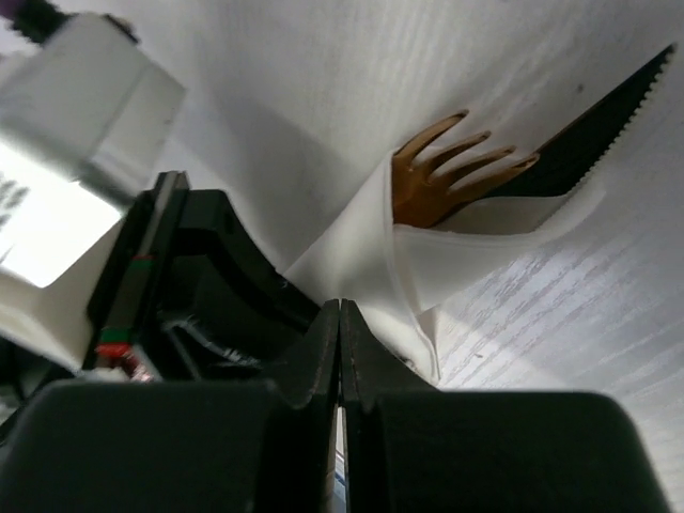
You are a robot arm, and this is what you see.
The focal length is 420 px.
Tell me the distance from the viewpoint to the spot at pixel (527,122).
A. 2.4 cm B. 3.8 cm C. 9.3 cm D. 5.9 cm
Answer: C
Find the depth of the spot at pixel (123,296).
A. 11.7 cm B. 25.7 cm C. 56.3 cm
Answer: A
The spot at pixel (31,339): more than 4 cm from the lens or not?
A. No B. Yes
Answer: B
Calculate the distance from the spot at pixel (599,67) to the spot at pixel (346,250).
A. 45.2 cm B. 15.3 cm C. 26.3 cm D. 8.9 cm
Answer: D
